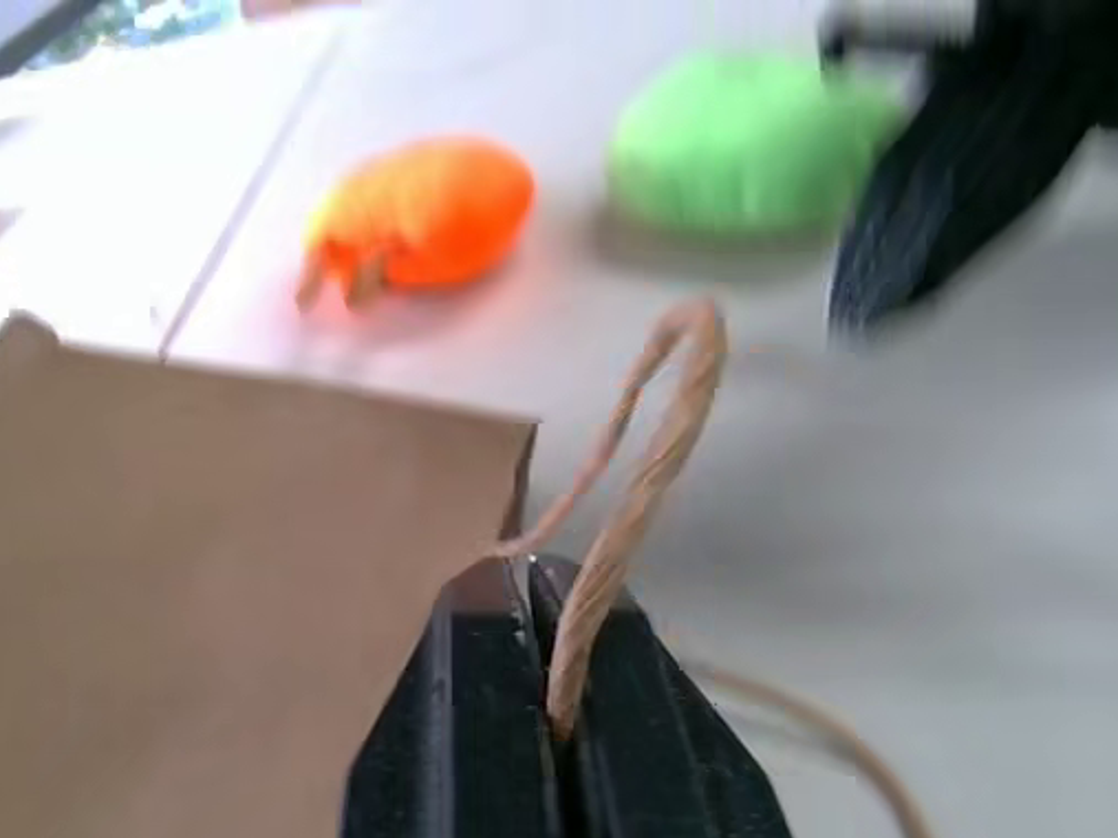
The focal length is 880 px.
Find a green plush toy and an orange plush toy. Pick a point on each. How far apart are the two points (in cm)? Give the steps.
Green plush toy: at (737, 144), depth ≈ 28.3 cm
Orange plush toy: at (428, 215), depth ≈ 29.8 cm
Gap in the image plane ≈ 10.2 cm
Depth gap = 29.8 − 28.3 = 1.5 cm
Distance = √(gap in the image plane² + depth gap²) = √(10.2² + 1.5²) = 10.3 cm
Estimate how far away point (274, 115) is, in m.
0.51
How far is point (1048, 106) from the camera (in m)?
0.18
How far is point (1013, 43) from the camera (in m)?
0.19
